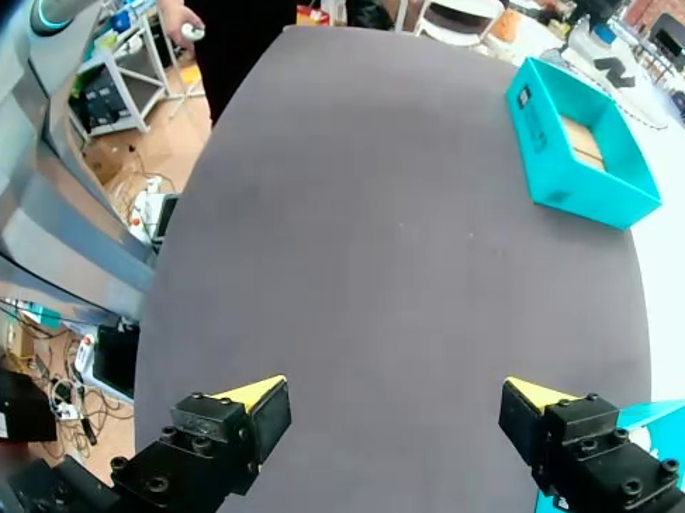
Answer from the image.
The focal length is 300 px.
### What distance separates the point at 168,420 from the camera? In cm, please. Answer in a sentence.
The distance from the camera to the point at 168,420 is 33.3 centimeters.

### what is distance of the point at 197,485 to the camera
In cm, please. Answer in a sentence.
In camera coordinates, the point at 197,485 has a depth of 4.6 centimeters.

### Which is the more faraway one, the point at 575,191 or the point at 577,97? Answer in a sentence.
Measured from the camera, the farther of the point at 575,191 and the point at 577,97 is the point at 577,97.

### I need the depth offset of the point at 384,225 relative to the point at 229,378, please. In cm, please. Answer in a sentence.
The offset in depth of the point at 384,225 relative to the point at 229,378 is 8.6 centimeters.

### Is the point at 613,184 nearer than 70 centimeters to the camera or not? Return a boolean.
True

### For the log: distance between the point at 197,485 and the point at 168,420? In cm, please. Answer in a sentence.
As the crow flies, the point at 197,485 to the point at 168,420 is 41.3 centimeters.

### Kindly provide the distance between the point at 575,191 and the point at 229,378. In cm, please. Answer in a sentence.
The vector from the point at 575,191 to the point at 229,378 has a length of 64.5 centimeters.

